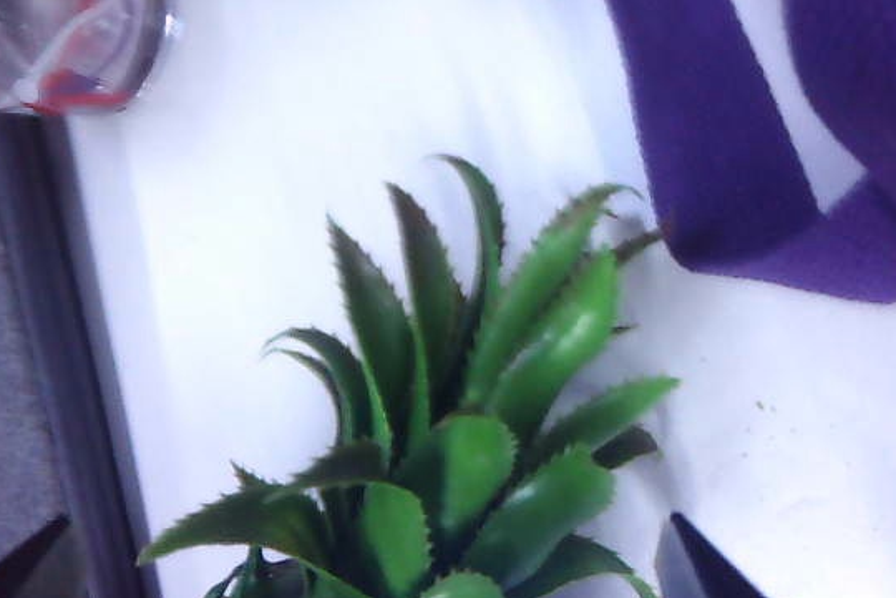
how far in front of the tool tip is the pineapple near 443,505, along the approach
3.3 cm.
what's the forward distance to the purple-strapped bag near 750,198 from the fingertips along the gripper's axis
8.0 cm.
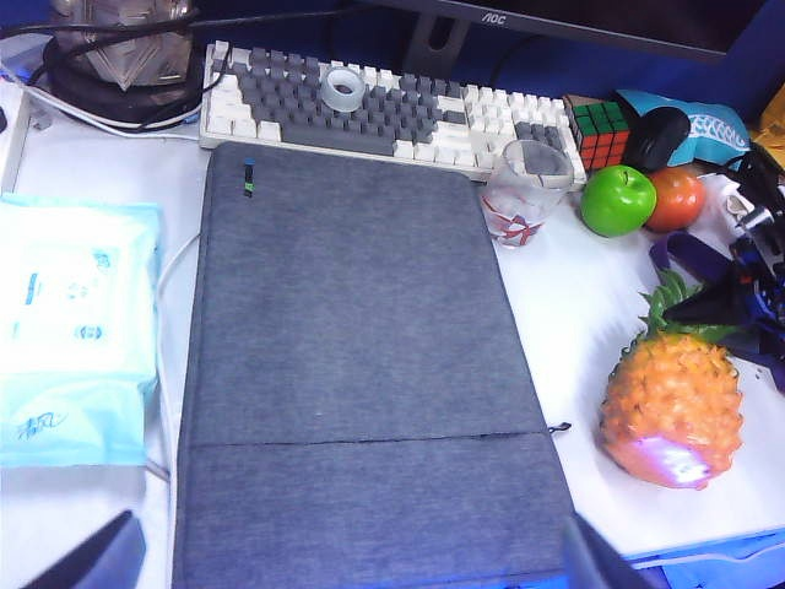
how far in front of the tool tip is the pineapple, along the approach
27.1 cm.
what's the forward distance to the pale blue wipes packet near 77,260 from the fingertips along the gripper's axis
28.9 cm.
